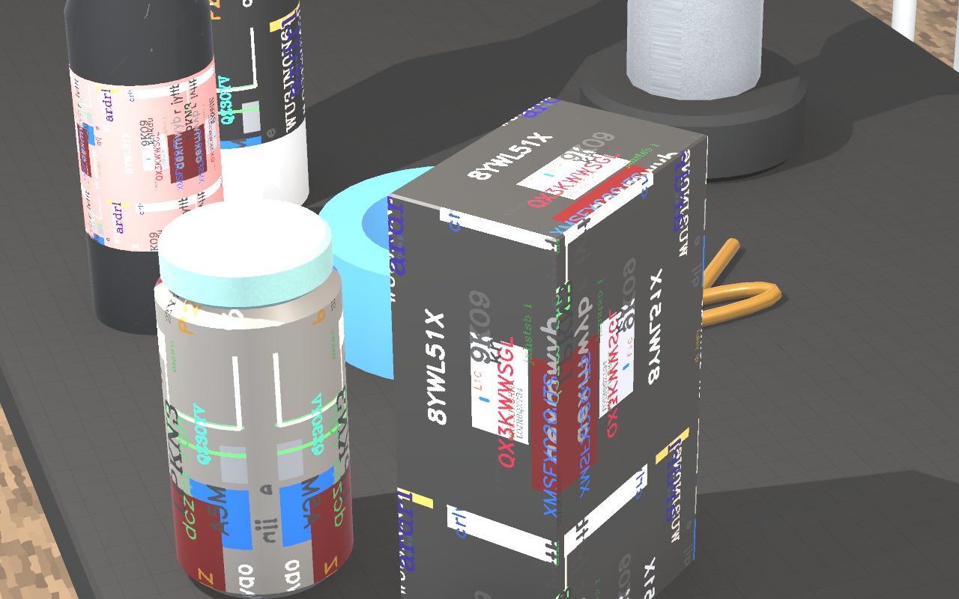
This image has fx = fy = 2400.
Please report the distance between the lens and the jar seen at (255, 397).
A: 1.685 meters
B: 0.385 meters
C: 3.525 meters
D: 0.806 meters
D
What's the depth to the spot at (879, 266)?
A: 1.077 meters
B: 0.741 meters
A
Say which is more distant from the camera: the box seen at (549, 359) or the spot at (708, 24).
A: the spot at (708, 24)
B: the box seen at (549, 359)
A
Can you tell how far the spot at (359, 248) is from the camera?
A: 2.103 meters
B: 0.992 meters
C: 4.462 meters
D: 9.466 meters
B
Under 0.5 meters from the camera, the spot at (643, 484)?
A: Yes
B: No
B
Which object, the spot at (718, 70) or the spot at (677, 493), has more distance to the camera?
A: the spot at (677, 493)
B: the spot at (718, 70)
B
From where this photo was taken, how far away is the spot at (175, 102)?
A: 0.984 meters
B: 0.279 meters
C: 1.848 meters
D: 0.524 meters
A
